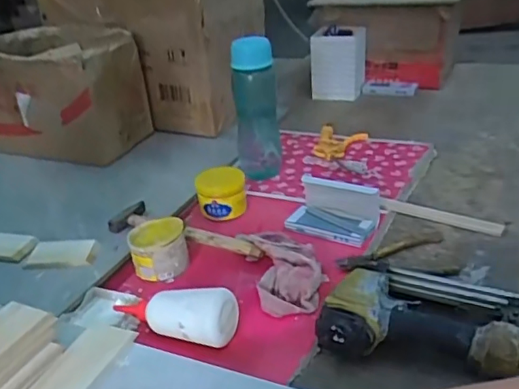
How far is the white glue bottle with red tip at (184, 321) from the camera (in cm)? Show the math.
Opposite edges: (114, 309), (239, 309)
Actual size ≈ 14.6 cm
Size in the image = 239 - 114 = 125 px
Focal length ≈ 540 px
Distance = focal length * actual size / size in the image = 540 * 14.6 / 125 = 63.1 cm
